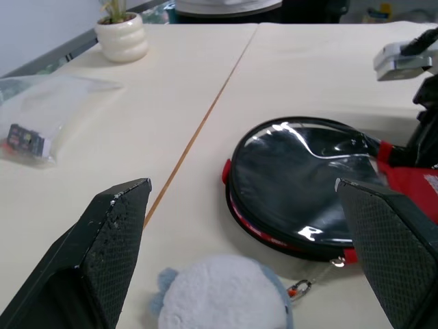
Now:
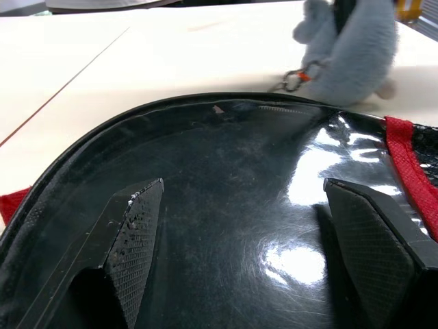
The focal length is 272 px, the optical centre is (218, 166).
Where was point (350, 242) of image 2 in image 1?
on the gripper
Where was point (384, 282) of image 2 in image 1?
on the gripper
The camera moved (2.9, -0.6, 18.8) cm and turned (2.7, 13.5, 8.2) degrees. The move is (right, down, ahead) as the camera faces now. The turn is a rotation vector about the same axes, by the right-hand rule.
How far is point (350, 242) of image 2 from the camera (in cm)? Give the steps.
In image 1: it moves with the camera, so can't triangulate
Depth ≈ 8.0 cm
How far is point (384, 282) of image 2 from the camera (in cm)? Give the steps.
In image 1: it moves with the camera, so can't triangulate
Depth ≈ 6.5 cm
